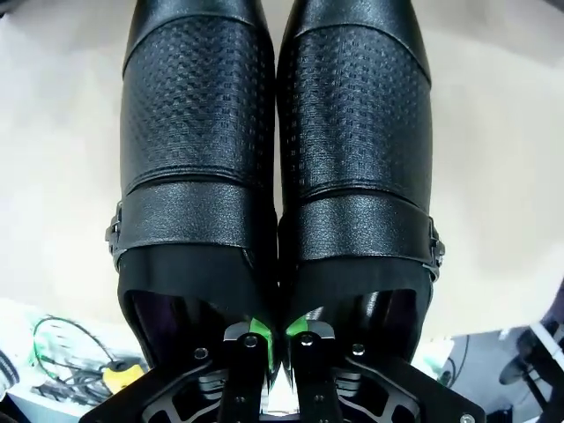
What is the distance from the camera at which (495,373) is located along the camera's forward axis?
1.578 m

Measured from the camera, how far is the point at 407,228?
0.364ft

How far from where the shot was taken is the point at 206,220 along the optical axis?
0.107m

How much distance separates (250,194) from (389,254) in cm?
5.4

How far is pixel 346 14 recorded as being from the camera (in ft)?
0.372

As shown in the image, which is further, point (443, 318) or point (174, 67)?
point (443, 318)

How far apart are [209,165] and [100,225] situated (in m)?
0.249

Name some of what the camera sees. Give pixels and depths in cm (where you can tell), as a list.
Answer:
- small metal buckle (115, 243)
- buckled shoes (198, 131): 11.1 cm
- beige tabletop (53, 177): 27.7 cm

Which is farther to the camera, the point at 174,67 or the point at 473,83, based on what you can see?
the point at 473,83

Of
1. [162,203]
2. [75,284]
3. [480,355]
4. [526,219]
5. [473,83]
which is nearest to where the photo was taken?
[162,203]

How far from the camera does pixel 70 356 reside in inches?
22.09

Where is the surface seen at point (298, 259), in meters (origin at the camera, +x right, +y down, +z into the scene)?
(0.006, 0.016, 0.116)

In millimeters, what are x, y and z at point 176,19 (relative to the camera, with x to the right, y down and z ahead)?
(-45, -84, 113)

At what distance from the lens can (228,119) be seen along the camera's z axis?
0.114m

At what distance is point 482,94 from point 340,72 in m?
0.218

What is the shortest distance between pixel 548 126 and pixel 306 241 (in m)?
0.329

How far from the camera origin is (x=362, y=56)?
0.113 metres

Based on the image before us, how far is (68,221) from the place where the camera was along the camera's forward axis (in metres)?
0.296
